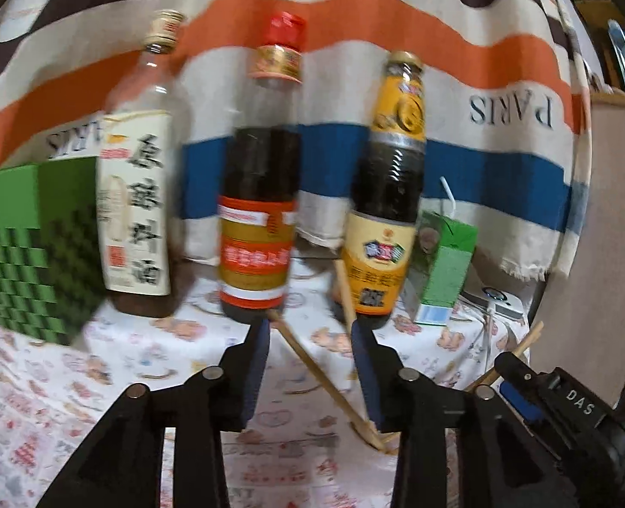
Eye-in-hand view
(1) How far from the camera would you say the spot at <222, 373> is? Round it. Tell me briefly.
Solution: Around 8 cm.
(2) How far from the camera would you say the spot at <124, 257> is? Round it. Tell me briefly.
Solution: Around 17 cm.
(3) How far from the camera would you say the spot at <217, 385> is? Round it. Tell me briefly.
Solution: Around 7 cm.
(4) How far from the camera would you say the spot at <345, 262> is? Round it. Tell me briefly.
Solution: Around 22 cm.
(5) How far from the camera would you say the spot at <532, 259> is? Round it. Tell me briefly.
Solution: Around 19 cm.
